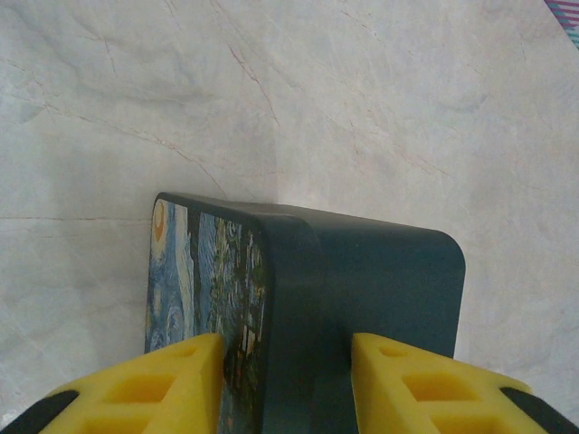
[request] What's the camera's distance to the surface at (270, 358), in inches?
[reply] 2.9 inches
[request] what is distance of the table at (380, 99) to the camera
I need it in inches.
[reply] 9.8 inches
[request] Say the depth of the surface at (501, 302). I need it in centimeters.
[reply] 35.0 centimeters
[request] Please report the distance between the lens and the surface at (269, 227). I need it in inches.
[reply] 3.1 inches
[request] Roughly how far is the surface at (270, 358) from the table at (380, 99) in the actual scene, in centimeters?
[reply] 21.9 centimeters
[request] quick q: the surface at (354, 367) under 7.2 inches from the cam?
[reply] yes
